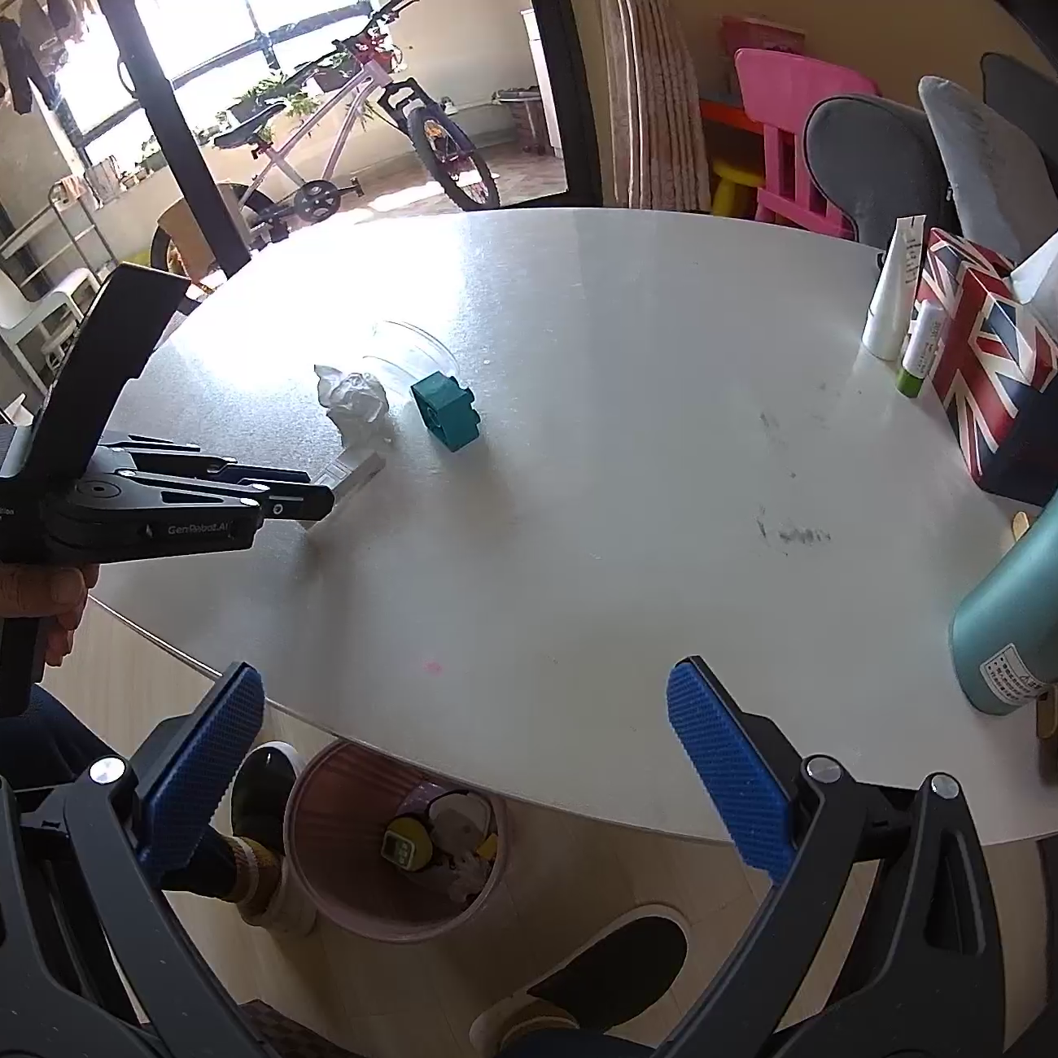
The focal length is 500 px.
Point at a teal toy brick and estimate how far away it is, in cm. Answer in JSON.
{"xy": [446, 409], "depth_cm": 25.5}
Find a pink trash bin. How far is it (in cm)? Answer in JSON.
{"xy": [351, 791], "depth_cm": 47.7}
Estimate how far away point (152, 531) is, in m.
0.155
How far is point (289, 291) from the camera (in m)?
0.487
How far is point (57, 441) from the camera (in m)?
0.126
